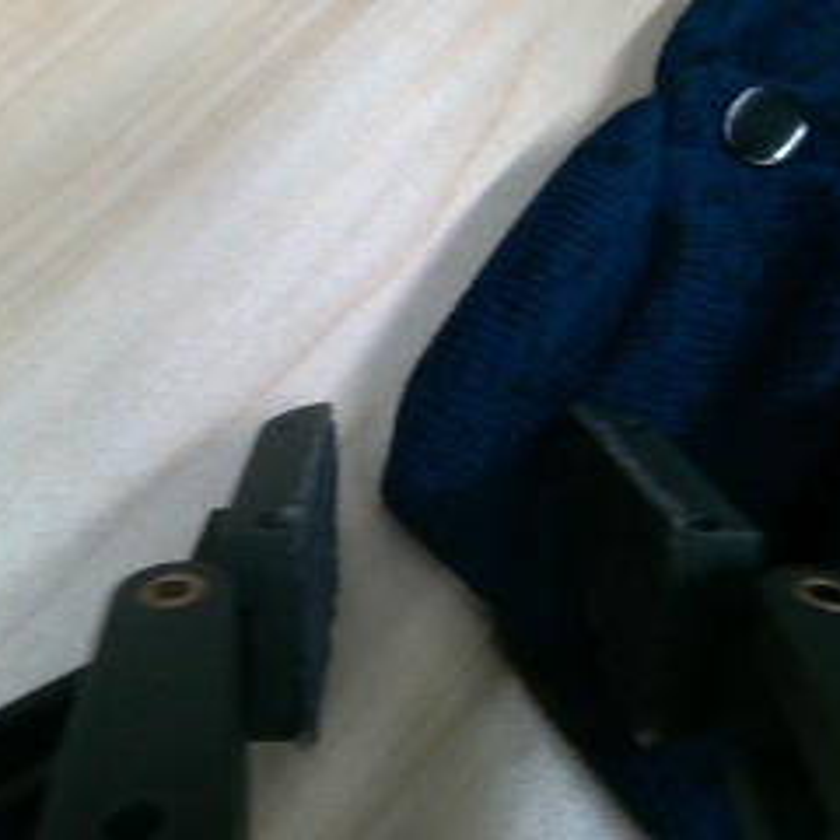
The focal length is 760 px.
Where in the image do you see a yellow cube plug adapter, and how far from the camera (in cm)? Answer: Not in the image.
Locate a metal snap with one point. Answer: (768, 120)
